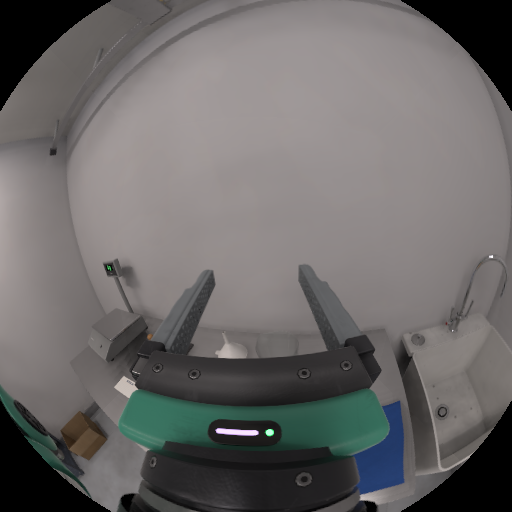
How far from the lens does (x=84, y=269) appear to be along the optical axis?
113.2 centimetres

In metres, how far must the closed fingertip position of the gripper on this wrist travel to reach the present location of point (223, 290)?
0.53

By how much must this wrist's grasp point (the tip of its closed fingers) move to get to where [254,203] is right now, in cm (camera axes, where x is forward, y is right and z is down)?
(35.5, -0.5, -17.8)

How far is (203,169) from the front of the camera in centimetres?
52.7

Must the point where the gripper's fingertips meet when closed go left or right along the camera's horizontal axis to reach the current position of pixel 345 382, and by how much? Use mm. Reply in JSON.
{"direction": "right", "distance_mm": 28}

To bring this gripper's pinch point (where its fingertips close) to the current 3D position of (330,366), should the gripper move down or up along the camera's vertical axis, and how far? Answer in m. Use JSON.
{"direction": "down", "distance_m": 0.019}

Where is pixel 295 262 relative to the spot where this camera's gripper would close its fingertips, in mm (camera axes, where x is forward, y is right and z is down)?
(383, 125, 2)

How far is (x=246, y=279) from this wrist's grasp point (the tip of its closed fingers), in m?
0.46

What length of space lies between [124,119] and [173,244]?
2.436 ft

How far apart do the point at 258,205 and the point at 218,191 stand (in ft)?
0.47

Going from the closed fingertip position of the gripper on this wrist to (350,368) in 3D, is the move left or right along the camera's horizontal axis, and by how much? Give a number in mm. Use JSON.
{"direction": "right", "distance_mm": 32}

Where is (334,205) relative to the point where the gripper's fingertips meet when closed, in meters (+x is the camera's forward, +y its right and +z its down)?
(0.289, 0.223, -0.162)

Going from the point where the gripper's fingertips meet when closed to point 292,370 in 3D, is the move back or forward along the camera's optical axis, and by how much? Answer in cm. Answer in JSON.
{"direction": "back", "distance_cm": 11.8}

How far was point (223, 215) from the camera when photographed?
56.5 cm

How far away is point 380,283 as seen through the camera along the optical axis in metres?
0.48

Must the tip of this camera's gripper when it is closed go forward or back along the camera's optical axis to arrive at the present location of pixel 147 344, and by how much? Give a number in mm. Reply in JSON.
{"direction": "back", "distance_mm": 99}

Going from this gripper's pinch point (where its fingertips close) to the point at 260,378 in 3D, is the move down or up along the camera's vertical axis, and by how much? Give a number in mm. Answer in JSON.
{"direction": "down", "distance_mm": 21}

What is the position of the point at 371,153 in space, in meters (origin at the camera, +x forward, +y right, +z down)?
(0.368, 0.327, -0.290)

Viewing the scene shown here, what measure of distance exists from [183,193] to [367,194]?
0.61 meters

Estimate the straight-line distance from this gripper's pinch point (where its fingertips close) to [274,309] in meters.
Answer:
0.51
